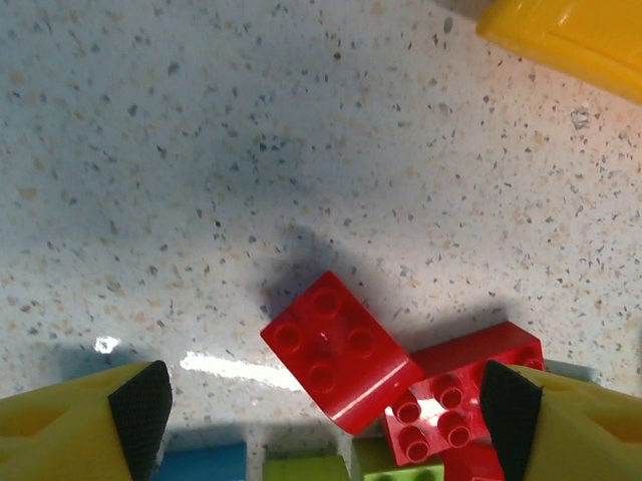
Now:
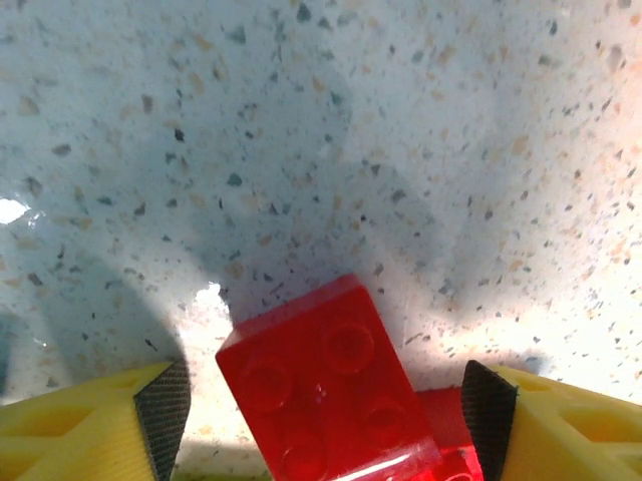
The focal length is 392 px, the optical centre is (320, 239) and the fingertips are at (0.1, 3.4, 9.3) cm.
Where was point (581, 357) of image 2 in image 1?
[543, 298]
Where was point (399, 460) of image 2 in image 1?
[388, 376]
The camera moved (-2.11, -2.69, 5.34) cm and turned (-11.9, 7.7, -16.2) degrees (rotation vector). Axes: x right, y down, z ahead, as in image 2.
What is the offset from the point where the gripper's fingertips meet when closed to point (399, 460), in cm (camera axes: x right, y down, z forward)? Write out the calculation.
Match in image 1: (388, 376)
Lens distortion: small
Without the rotation = (388, 376) rotated by (11.9, -7.7, 16.2) degrees = (306, 295)
Parallax in y = 295 - 460 = -165 px
Pixels from centre = 295 - 239 = 56 px
Depth = (focal length * move down - pixels from centre * move ahead) / parallax = (392 * (-2.69) - 56 * 5.34) / (-165) = (-1054.48 - 299.04) / (-165) = -1353.52 / (-165) = 8.2 cm
Right of the camera = (x - centre x) * depth / focal length = (399 - 320) * 8.2 / 392 = 1.7 cm
Down from the camera = (y - centre y) * depth / focal length = (460 - 239) * 8.2 / 392 = 4.6 cm
From the fingertips = (right, down, depth) - fingertips = (1.7, 4.6, 8.2) - (0.1, 3.4, 9.3) = (1.6, 1.2, -1.1) cm
If I closed now, would that point be between the fingertips? yes
